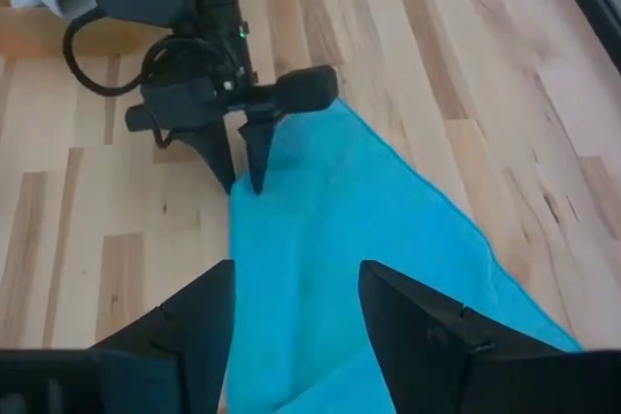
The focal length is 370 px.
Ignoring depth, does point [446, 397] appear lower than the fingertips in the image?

yes

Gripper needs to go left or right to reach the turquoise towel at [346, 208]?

right

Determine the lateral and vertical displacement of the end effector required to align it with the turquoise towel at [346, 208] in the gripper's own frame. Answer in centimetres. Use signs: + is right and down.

7.0, 7.0

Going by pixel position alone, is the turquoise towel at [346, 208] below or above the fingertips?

above

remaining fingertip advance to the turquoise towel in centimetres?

24.1

